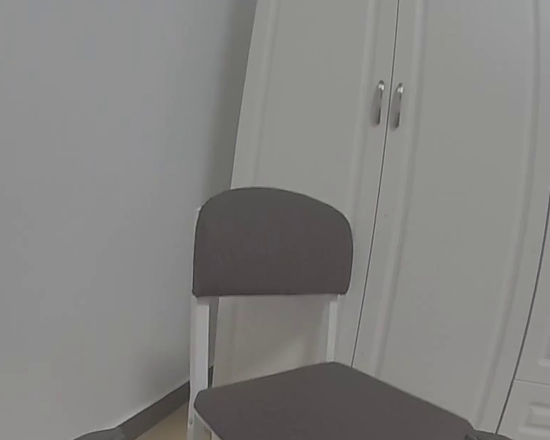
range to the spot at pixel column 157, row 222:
1073 millimeters
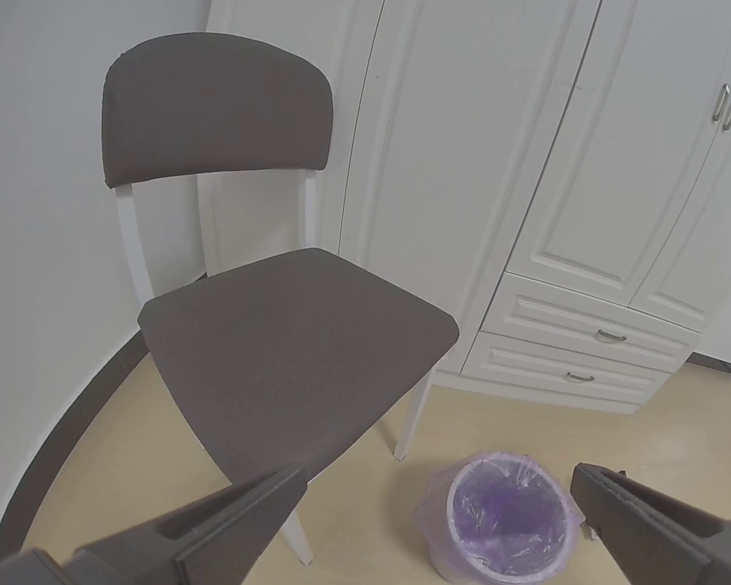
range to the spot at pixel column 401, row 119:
554 millimeters
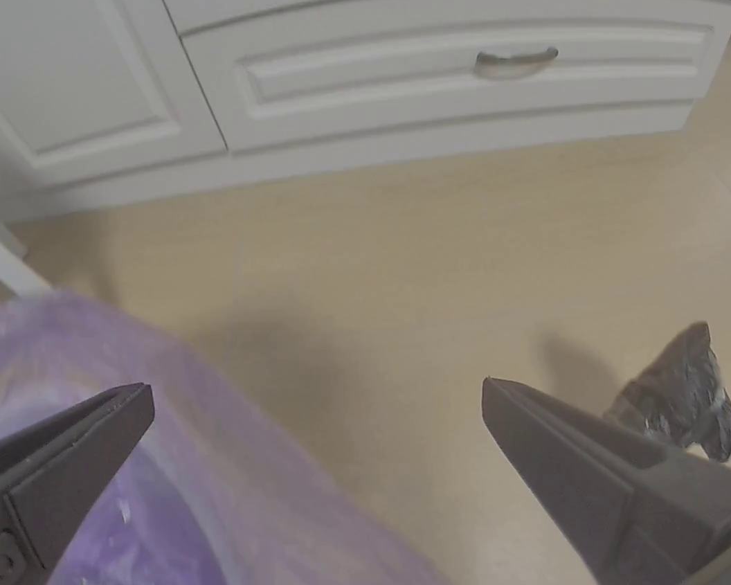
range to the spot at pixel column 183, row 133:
418 millimeters
